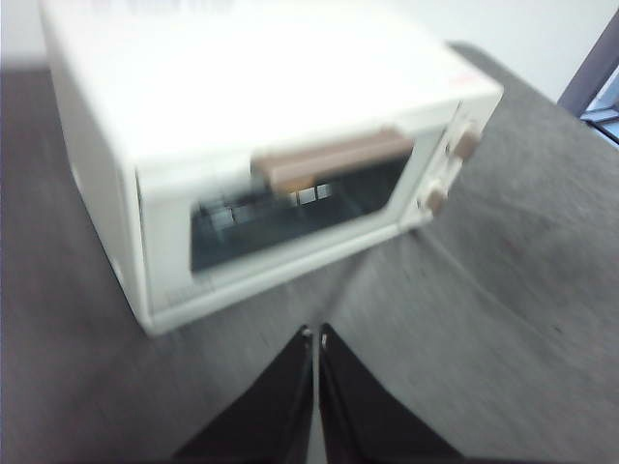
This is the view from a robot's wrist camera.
Prompt: Compute the distance along the gripper's forward axis from the finger tips to the handle at (288, 171).
Response: 6.9 inches

Prompt: Relative to my fingertips, how far to the side is the handle at (288, 171)?
Response: 0.7 inches to the left

